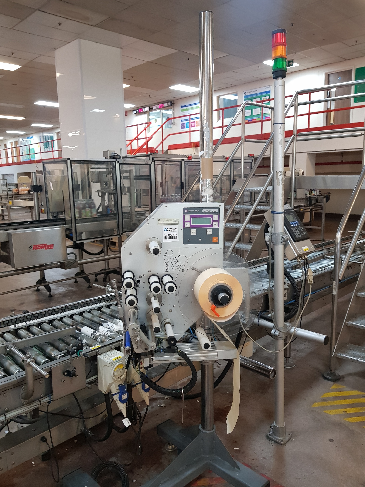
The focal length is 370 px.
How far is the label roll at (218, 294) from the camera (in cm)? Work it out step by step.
Edges: (218, 267), (218, 321)
True span ≈ 19.8 cm
Span in the image = 321 - 267 = 54 px
Depth = focal length * true span / span in the image = 370 * 19.8 / 54 = 135.7 cm
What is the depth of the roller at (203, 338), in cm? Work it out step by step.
Edges: (197, 327), (208, 349)
True span ≈ 9.2 cm
Span in the image = sqrt((208 - 197)^2 + (349 - 327)^2) = 25 px
Depth = focal length * true span / span in the image = 370 * 9.2 / 25 = 136.2 cm
